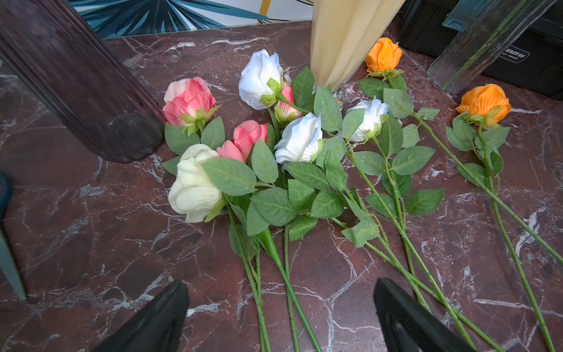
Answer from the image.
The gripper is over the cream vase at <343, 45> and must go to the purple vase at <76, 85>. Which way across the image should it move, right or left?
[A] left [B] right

A

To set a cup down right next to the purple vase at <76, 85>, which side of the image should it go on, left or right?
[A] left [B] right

A

